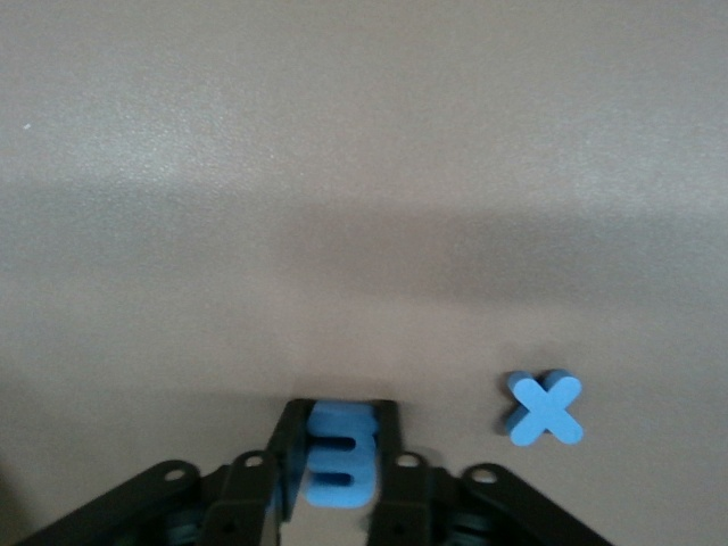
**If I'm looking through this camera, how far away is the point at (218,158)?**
About 144 mm

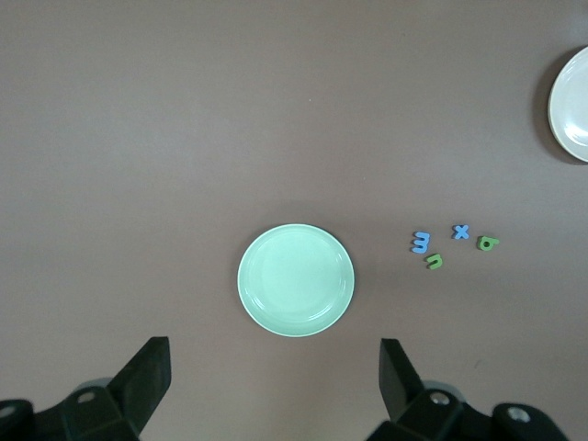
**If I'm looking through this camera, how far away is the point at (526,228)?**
About 631 mm

